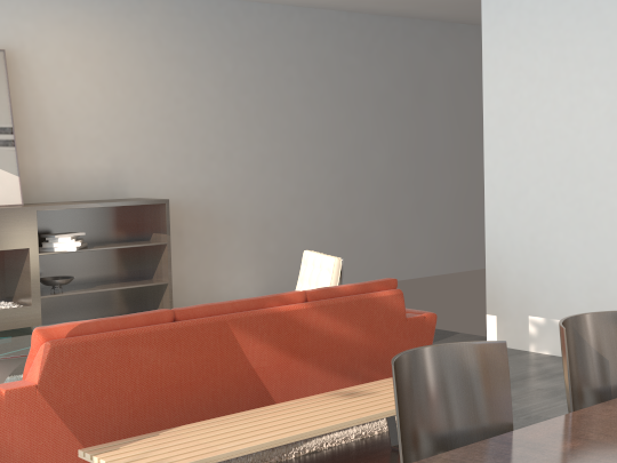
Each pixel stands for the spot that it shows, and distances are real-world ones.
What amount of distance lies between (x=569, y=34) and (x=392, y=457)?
11.7ft

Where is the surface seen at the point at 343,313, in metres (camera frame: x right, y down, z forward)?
(0.18, 0.43, 5.27)

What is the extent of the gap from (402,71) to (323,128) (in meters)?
1.41

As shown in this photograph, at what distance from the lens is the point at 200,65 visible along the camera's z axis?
10342 millimetres

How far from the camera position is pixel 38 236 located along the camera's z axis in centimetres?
922

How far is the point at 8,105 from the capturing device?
352 inches

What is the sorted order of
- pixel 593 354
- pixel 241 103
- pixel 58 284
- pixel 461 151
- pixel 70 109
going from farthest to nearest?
1. pixel 461 151
2. pixel 241 103
3. pixel 70 109
4. pixel 58 284
5. pixel 593 354

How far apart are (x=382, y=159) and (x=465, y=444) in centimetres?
899

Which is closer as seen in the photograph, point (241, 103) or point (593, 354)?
point (593, 354)

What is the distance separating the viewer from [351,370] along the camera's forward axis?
5.41 metres

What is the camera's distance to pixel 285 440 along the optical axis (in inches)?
171

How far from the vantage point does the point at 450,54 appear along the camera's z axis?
1255 cm

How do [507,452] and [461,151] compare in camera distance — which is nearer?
[507,452]

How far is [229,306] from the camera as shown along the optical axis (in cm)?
493

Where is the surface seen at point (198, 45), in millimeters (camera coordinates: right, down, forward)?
(-1099, -1872, 10313)

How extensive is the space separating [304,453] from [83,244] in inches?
174

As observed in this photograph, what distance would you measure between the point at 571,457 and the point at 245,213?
8196mm

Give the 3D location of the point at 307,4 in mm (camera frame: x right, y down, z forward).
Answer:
(-3, -2432, 10856)

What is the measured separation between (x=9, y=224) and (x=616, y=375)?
612cm

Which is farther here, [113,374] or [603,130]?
[603,130]

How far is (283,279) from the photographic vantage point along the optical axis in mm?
11102

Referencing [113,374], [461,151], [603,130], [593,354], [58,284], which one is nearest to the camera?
[593,354]

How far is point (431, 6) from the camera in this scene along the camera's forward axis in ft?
36.4
